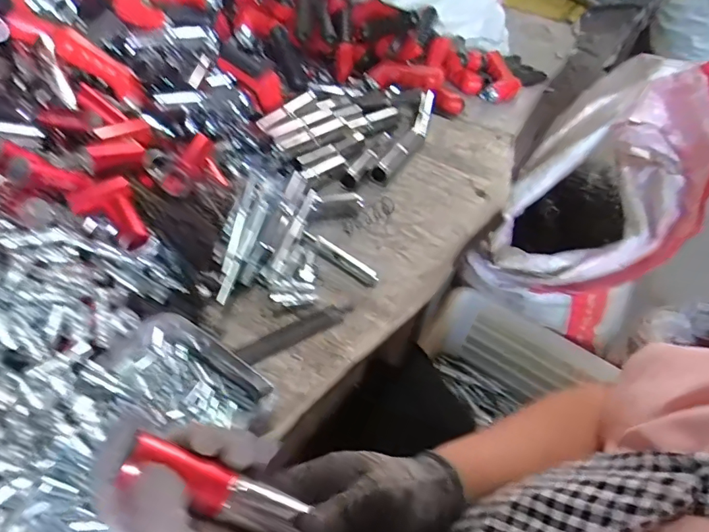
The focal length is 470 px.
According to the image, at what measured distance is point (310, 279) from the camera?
1.846 feet

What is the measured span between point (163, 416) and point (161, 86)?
0.50 metres

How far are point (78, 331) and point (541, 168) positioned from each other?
0.71m

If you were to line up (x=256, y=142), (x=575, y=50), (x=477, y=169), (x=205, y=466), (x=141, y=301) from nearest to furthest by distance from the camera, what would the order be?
(x=205, y=466) → (x=141, y=301) → (x=256, y=142) → (x=477, y=169) → (x=575, y=50)

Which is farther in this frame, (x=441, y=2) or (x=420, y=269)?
(x=441, y=2)

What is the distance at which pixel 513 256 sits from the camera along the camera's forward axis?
2.606 ft

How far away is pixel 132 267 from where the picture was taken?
500 millimetres

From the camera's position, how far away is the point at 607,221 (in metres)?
1.12

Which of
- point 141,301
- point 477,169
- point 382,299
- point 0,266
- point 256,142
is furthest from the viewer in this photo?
point 477,169

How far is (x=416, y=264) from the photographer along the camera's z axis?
1.998ft

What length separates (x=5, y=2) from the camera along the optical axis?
2.147 feet

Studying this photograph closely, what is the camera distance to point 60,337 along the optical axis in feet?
1.43

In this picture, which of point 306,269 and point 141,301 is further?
point 306,269

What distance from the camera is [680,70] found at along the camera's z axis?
2.256 feet

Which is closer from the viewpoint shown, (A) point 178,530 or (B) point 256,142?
(A) point 178,530

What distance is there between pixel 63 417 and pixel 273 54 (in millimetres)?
662

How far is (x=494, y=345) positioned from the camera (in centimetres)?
103.0

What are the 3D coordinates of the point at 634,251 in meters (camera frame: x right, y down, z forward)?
(0.439, -0.023, 0.755)

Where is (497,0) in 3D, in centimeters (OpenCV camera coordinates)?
(31.7, -59.0, 105.3)

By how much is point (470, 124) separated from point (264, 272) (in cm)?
49.8

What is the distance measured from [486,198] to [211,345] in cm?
45.5

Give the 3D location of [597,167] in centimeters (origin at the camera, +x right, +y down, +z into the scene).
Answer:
(49.5, -20.0, 97.3)

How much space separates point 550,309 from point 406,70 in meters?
0.51
